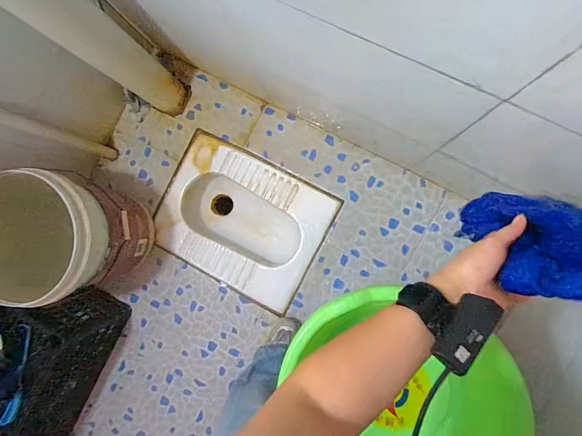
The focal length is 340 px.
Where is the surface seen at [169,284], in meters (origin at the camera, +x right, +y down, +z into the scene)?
(-0.392, 0.216, 1.110)

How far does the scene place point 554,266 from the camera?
34.6 cm

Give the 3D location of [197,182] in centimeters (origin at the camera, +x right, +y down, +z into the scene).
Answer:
(-30.6, -11.9, 113.3)

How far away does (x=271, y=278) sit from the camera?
3.530 ft

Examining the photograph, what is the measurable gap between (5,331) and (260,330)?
658mm

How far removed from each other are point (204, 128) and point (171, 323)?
636 millimetres

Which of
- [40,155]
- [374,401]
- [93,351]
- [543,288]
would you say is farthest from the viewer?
[93,351]

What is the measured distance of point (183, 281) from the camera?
1.108 m

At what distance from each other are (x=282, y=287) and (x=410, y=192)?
1.572 feet

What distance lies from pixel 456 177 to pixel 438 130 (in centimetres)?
14.5

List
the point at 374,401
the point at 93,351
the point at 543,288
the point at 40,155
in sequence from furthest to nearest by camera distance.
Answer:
the point at 93,351 > the point at 40,155 > the point at 543,288 > the point at 374,401

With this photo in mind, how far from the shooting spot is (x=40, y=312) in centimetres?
88.8

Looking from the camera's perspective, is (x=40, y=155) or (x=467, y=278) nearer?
(x=467, y=278)

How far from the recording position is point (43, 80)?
0.849 m

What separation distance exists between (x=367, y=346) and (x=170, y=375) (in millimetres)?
1013

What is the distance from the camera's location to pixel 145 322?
1.112m

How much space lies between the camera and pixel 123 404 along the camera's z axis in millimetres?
1140

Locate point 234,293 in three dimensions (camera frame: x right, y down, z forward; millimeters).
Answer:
(-176, 238, 1080)

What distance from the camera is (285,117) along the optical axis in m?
1.051

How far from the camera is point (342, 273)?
3.401 feet

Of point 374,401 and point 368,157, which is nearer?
point 374,401

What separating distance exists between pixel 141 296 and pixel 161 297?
66 millimetres
